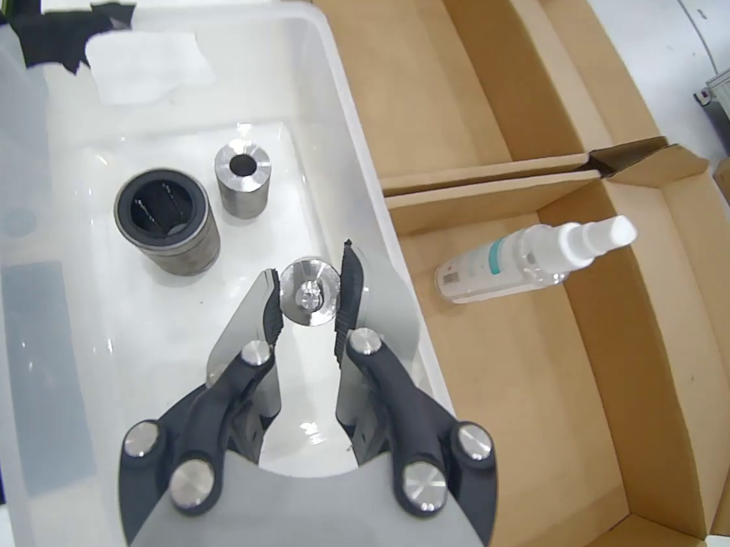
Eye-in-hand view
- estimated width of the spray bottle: 4 cm.
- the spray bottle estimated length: 14 cm.
